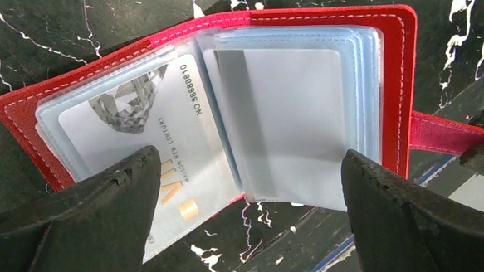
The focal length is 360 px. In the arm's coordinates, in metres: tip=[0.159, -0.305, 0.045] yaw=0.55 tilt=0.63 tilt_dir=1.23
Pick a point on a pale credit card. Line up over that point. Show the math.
Pale credit card: pixel (152, 112)
Spot straight below the gripper: (231, 133)
Error right in the image ≈ -0.033 m
Error up in the image ≈ 0.018 m
Image right, in the arm's axes = (cos(yaw), sin(yaw)) = (cos(0.55), sin(0.55)) = (0.853, 0.523)
Image up, in the arm's axes = (-sin(yaw), cos(yaw)) = (-0.523, 0.853)
Move = error right × image right + error up × image up = -0.033 × (0.853, 0.523) + 0.018 × (-0.523, 0.853) = (-0.038, -0.002) m
New position = tip + move = (0.159, -0.305) + (-0.038, -0.002) = (0.121, -0.307) m
Distance to move = √((-0.038)² + (-0.002)²) = 0.038 m
Lined up to begin with (within 0.02 m)? 0.038 ≥ 0.02, so no
